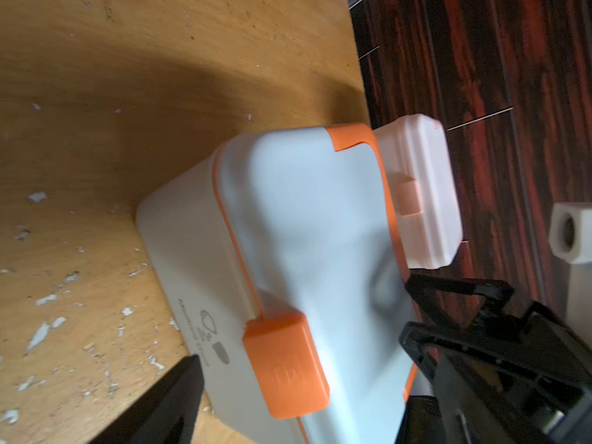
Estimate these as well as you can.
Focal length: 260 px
depth from camera for the spot at x=392, y=101
(Unit: cm) Answer in a sentence.
Answer:
It's roughly 59.7cm from the lens.
Give the depth of the spot at x=145, y=42 relative to the camera. (Unit: cm) Answer in a sentence.
Answer:
It's 24.4cm away.
what is the distance from camera to the spot at x=313, y=101 minus the distance to the spot at x=224, y=407
(Unit: cm) Tell me briefly.
Answer:
Approximately 21.0cm.
Figure out whether the spot at x=422, y=260 or the spot at x=527, y=84 is nearer the camera. Answer in a sentence.
Answer:
The nearer one is the spot at x=422, y=260.
Depth estimate for the spot at x=514, y=236, please. (Unit: cm) Tell me briefly.
Answer:
Approximately 47.7cm.
